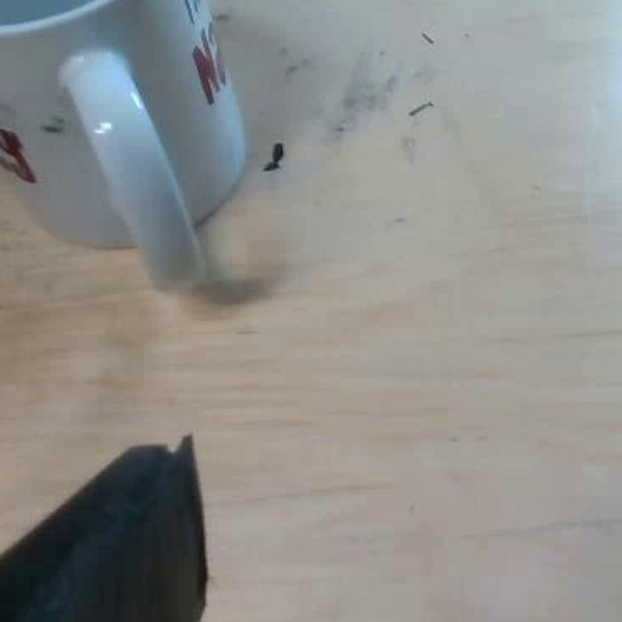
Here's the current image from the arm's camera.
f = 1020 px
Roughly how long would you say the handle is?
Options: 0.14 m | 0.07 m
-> 0.07 m
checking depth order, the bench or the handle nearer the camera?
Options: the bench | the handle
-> the handle
